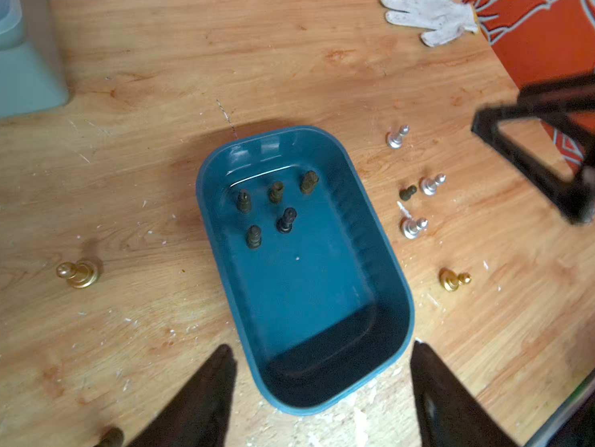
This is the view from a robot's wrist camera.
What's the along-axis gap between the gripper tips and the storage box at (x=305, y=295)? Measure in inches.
About 6.5 in, forward only.
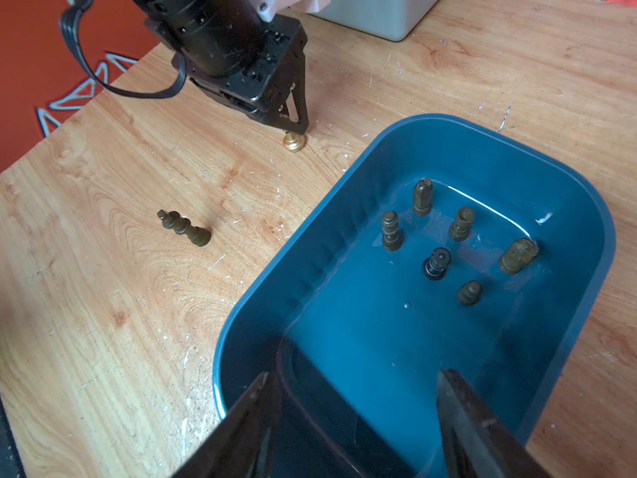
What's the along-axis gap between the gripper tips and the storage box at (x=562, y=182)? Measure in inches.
About 4.5 in, forward only.
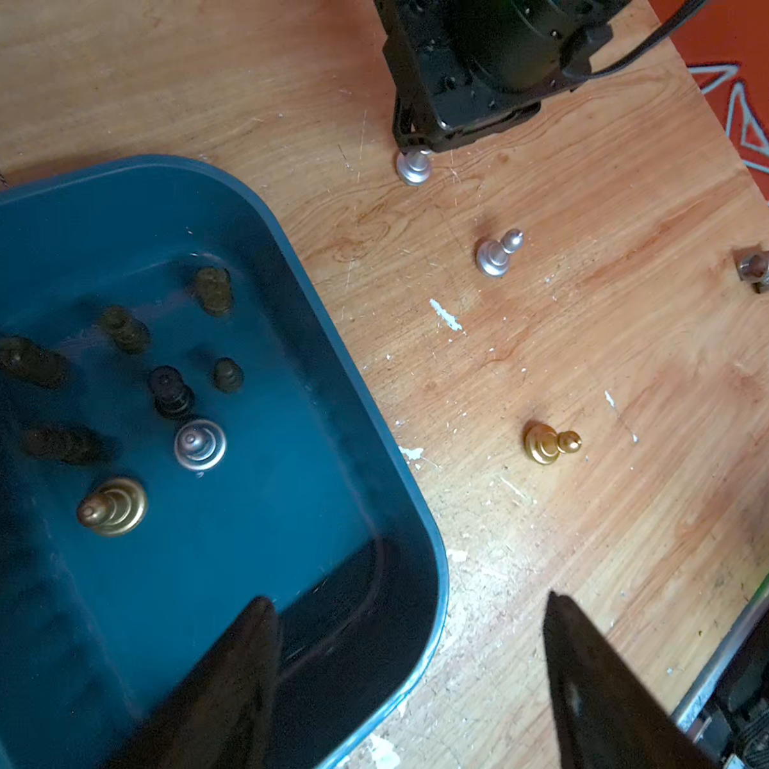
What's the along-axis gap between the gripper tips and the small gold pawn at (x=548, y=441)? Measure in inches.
About 6.7 in, forward only.
